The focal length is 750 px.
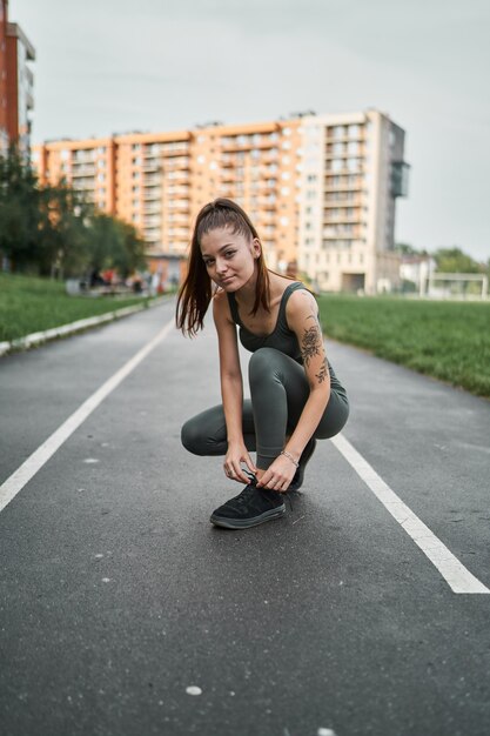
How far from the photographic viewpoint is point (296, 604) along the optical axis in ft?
9.27

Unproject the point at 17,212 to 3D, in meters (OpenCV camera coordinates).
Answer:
(-11.26, -7.69, 37.12)

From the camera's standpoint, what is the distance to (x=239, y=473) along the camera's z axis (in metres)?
3.57

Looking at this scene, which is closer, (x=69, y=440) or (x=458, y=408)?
(x=69, y=440)

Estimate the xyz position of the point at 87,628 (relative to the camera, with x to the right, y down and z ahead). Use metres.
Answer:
(-0.55, 0.90, 2.61)

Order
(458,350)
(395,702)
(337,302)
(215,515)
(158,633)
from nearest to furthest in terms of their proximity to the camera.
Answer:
(395,702), (158,633), (215,515), (458,350), (337,302)

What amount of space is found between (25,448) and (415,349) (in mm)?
8959

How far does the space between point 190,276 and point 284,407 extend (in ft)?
2.60

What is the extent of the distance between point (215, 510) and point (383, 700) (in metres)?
1.72

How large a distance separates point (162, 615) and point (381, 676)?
836 mm

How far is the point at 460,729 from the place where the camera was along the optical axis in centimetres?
202

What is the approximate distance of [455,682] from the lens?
2256 millimetres

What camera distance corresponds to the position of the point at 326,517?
13.0ft

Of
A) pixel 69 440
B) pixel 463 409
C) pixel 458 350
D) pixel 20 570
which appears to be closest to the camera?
pixel 20 570

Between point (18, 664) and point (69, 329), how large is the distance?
592 inches

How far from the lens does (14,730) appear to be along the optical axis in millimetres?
1988

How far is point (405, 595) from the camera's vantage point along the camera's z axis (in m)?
2.94

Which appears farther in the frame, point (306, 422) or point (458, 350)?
point (458, 350)

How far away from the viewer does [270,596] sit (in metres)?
2.90

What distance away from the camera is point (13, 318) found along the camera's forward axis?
54.1 ft

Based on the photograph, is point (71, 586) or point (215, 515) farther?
point (215, 515)

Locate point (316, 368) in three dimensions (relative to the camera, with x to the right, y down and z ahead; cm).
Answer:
(34, 0, 360)

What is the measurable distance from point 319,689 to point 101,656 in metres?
0.70
